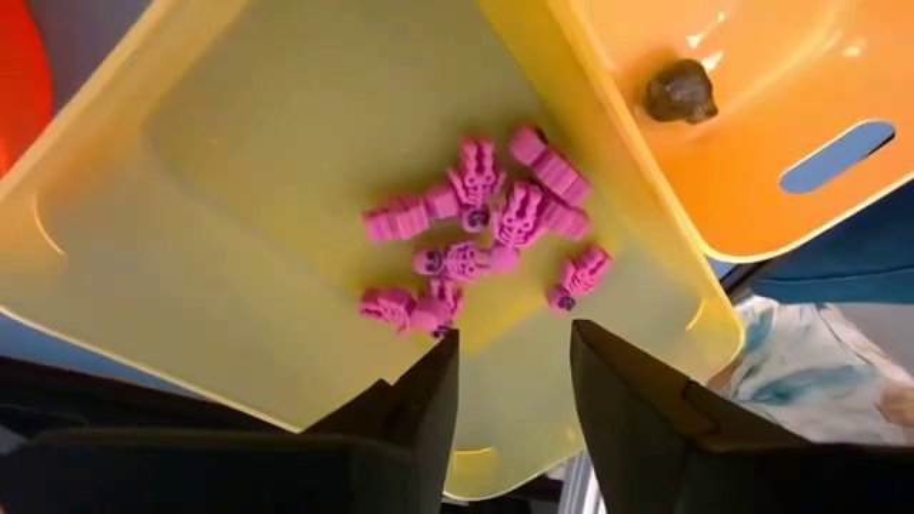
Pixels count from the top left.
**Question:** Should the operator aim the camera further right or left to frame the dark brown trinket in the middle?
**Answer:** right

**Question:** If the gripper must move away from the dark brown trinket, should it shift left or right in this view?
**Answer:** left

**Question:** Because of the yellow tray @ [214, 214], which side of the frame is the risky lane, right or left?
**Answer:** left

